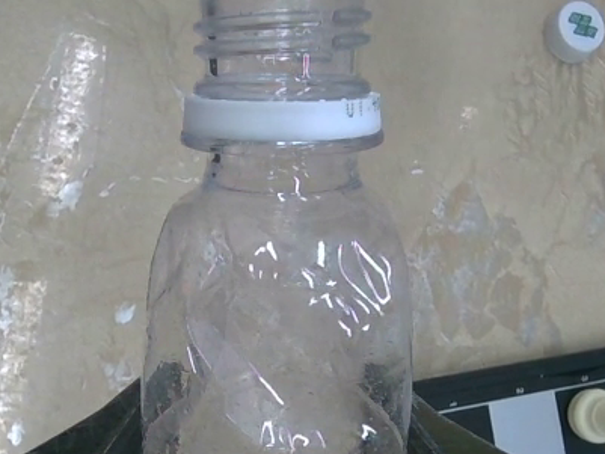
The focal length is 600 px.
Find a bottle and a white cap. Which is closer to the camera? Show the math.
Bottle: pixel (276, 385), depth ≈ 8.4 cm
White cap: pixel (575, 30), depth ≈ 31.8 cm
Depths: 8.4 < 31.8
Closer to the camera: bottle
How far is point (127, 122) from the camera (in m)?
0.28
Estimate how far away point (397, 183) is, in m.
0.30
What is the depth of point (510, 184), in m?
0.32
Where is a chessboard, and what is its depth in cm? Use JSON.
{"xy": [512, 404], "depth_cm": 28.1}
